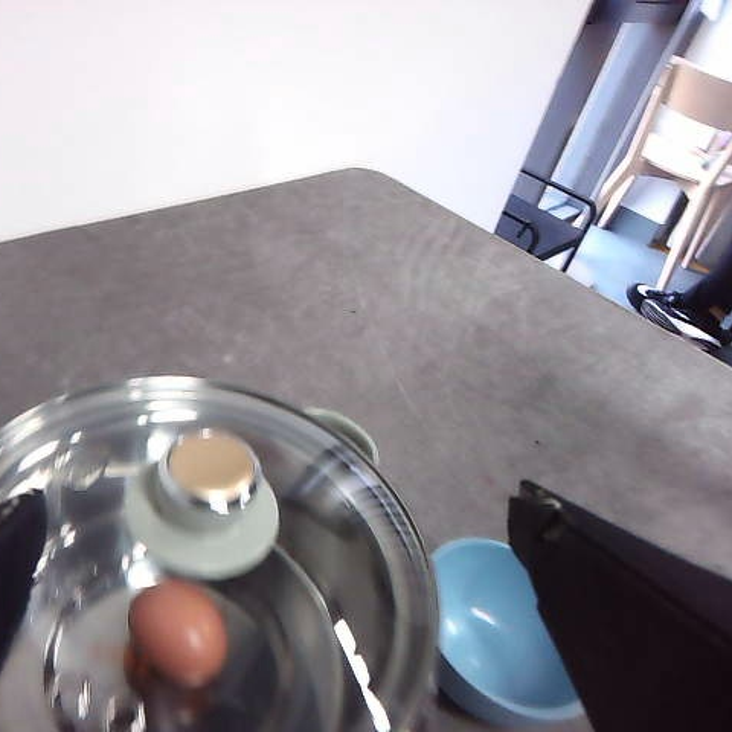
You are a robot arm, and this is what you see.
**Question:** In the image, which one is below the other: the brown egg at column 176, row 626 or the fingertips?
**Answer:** In the image, the brown egg at column 176, row 626 is below the fingertips.

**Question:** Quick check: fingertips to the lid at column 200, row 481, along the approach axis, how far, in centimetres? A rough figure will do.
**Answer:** Still 15cm.

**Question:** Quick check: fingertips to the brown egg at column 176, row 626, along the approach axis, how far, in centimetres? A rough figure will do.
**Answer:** Still 18cm.

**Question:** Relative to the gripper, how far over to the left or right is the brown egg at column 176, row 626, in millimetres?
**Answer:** Just about 55mm to the left.

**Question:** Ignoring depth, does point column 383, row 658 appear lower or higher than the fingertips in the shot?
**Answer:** Point column 383, row 658 is lower in the shot.

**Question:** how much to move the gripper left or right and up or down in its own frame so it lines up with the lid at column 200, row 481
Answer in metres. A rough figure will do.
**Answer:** Move the gripper 0.03m to the left and 0.08m down.

